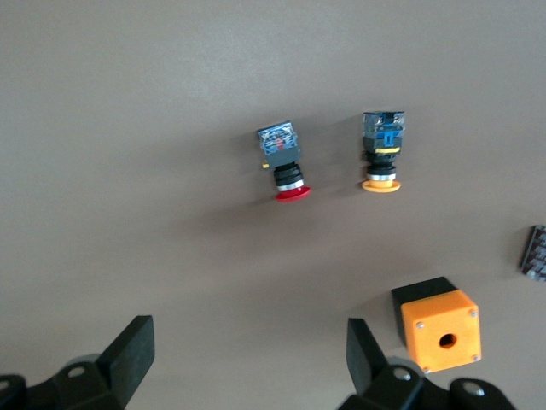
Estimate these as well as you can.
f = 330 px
1. Which way and how far, horizontally and vertically, to line the fingers up with the orange box @ <439, 328>?
To face the orange box @ <439, 328> head-on, the hand should translate 19.5 cm to the right and 9.8 cm down.
2. does the gripper need to shift right to line up with the yellow-capped button @ <382, 151>
True or false?
True
3. alignment move for the red-capped button @ <286, 166>?
The in-plane displacement between the gripper axis and the red-capped button @ <286, 166> amounts to 2.4 cm to the right and 7.9 cm up.
